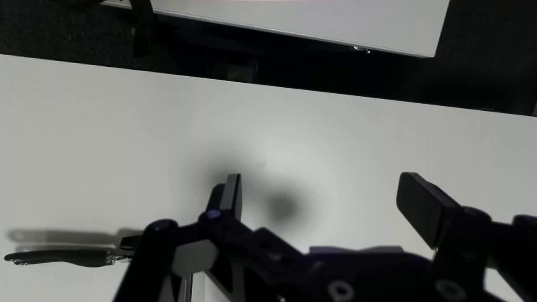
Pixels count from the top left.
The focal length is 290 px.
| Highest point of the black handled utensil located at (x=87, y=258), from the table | 3.8 centimeters |
